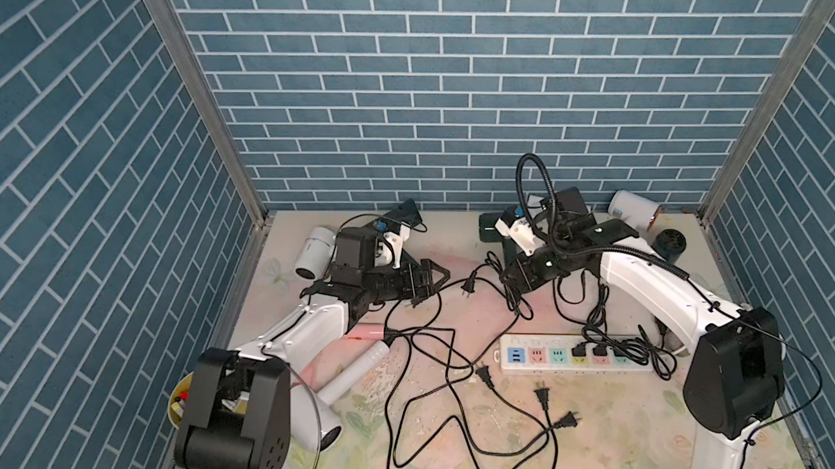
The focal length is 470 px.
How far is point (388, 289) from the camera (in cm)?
79.8
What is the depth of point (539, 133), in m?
1.076
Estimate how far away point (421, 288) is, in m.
0.821
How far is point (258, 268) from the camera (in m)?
1.121
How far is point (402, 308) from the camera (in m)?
1.047
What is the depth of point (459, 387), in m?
0.932
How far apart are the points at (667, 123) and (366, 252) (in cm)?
76.0
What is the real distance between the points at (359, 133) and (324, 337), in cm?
61.8
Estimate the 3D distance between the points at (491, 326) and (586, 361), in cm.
21.1
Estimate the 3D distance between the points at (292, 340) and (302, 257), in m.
0.571
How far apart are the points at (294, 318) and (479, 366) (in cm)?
46.0
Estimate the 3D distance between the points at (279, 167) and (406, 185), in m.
0.312
